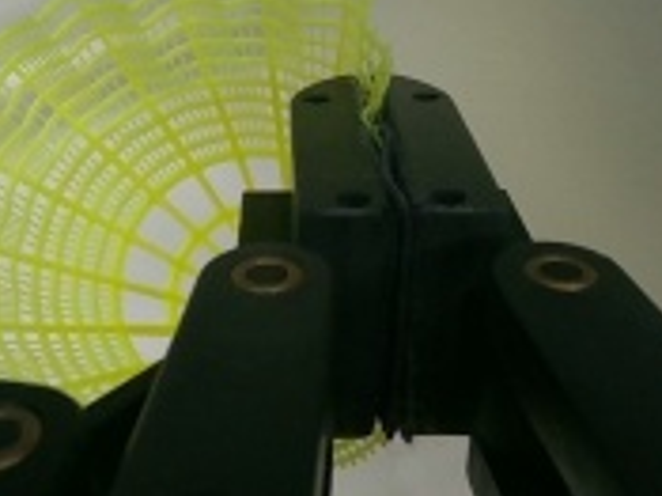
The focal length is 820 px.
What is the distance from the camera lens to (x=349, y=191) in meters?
0.090

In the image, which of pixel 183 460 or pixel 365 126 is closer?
pixel 183 460

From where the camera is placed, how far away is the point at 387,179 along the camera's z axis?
0.095 metres

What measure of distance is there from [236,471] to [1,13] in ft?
0.609

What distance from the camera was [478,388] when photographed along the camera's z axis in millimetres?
87

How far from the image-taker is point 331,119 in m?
0.108

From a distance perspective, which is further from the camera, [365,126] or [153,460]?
[365,126]

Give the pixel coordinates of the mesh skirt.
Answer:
(73,194)

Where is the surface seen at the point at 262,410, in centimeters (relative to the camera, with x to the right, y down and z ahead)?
(-0.5, 1.2, 6.3)

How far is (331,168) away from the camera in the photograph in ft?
0.309

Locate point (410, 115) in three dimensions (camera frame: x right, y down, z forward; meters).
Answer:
(0.010, -0.018, 0.108)

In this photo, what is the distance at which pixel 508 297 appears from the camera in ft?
0.248

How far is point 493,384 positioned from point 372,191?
0.078 ft

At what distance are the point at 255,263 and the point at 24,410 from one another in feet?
0.084

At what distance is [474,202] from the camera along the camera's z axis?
0.288 feet

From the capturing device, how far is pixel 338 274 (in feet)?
0.287
